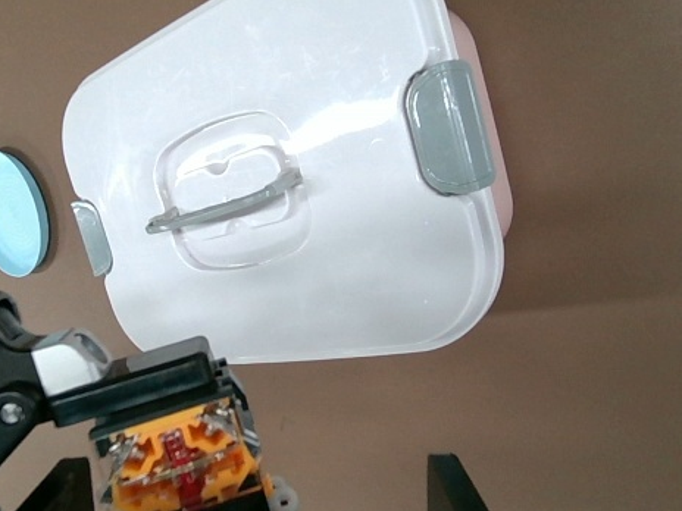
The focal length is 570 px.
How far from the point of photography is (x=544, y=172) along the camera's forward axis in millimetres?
421

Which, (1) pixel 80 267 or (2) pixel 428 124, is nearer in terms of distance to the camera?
(2) pixel 428 124

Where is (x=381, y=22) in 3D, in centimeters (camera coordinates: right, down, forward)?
(2.0, -11.9, 29.3)

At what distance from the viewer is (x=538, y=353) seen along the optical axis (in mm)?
457

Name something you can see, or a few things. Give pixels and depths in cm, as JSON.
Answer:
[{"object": "orange switch", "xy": [180, 460], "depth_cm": 13.2}]

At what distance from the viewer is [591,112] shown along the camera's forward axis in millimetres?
397

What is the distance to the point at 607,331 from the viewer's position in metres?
0.427

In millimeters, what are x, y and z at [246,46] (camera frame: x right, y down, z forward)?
(-57, -126, 338)

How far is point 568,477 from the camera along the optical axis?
0.470m

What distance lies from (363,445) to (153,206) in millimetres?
319

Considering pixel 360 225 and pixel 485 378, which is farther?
pixel 485 378

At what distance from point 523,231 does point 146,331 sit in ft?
1.000

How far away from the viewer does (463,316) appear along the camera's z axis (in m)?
0.312

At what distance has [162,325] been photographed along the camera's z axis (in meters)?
0.437

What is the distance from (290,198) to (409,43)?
0.115m

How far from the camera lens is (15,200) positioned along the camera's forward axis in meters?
0.755

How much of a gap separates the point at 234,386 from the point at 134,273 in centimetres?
32.9

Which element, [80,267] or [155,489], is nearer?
[155,489]
